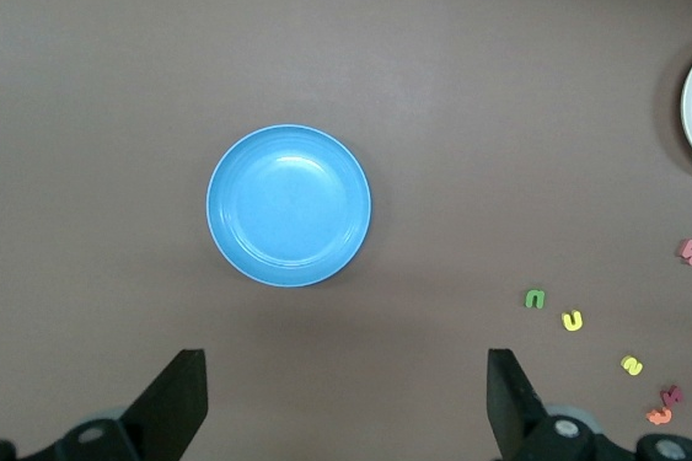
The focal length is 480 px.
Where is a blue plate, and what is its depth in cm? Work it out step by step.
Position in the image: (289, 204)
Endpoints: (230, 147), (346, 263)
Apparent span = √((346 − 230)² + (263 − 147)²) = 164 px
True span ≈ 19.8 cm
Distance = focal length × true span / apparent span = 480 × 19.8 / 164 = 58.0 cm
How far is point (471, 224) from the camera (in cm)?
61.5
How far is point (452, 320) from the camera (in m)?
0.62
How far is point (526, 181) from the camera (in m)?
0.62
